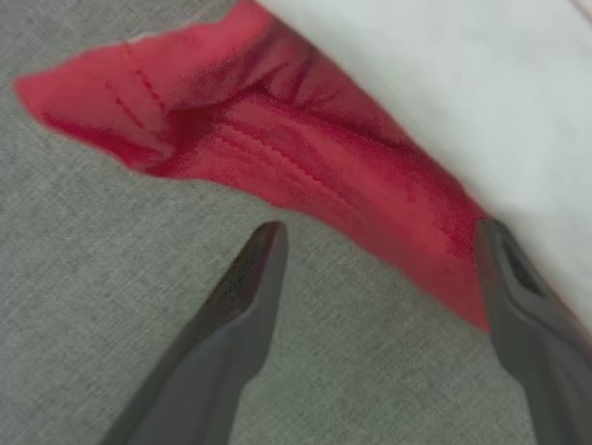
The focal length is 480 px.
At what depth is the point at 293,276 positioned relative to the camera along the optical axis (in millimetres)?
133

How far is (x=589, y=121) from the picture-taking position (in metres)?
0.086

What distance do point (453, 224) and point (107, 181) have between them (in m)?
0.094

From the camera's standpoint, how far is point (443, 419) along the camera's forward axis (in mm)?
136

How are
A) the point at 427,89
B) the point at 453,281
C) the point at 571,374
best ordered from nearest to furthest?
the point at 571,374 → the point at 427,89 → the point at 453,281

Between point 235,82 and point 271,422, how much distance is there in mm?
95

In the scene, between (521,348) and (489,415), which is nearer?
(521,348)

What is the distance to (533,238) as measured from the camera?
9.1 centimetres

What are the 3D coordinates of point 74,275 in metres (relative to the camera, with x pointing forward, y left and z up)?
(0.141, 0.061, -0.015)

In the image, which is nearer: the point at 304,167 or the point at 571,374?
the point at 571,374

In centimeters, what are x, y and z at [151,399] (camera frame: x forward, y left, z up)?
(6.8, 1.9, -2.4)

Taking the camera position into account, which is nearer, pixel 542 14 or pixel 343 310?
pixel 542 14

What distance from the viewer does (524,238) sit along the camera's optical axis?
92 millimetres

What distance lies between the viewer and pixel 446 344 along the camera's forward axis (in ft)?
0.431

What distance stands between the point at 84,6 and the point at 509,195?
0.392 feet

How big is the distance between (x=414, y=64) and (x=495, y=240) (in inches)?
1.53

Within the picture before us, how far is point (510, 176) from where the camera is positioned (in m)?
0.088

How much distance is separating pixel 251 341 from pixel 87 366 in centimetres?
8.2

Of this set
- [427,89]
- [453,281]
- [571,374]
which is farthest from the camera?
[453,281]

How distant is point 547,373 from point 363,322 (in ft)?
0.219

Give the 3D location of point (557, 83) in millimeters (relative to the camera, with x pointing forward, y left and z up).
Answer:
(86, -52, 28)

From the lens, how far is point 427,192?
0.122 m

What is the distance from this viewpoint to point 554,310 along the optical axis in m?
0.075
